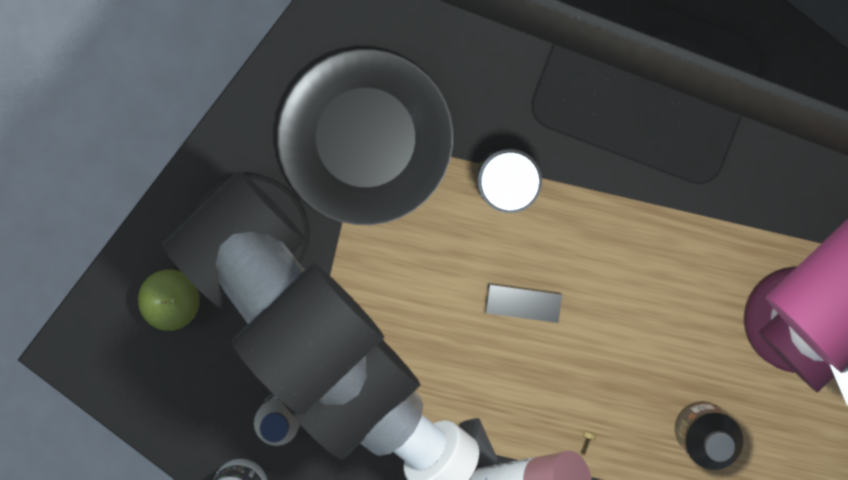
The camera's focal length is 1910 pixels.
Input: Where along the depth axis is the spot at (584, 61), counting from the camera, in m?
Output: 2.08
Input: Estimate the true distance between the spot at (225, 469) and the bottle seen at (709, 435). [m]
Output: 0.52
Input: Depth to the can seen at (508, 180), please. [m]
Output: 1.97
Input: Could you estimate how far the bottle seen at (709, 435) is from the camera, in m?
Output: 1.99
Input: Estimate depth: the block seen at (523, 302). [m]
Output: 2.07
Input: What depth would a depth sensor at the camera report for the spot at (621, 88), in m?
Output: 2.08
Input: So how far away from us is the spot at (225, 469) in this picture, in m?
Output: 2.05
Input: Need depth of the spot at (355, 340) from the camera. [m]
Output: 1.75
